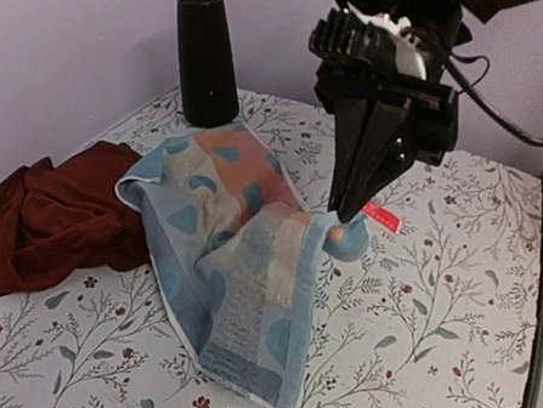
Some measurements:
Query: Could you estimate how far the checked towel located at [230, 273] is from the camera? Reply in plain English.
Result: From where the picture was taken, the checked towel located at [230, 273] is about 33.6 cm away.
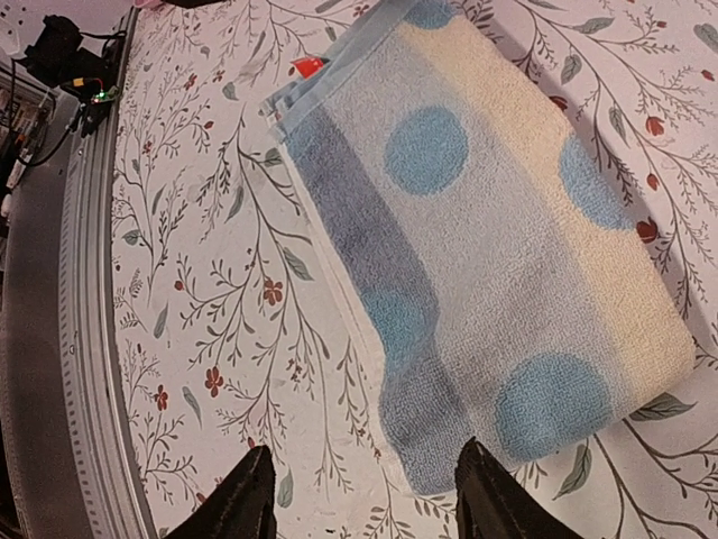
Query: Could you estimate how far the spot at [100, 468] is from the camera? Reply in plain English.
Result: From where the picture was taken, the spot at [100, 468] is about 27.4 cm away.
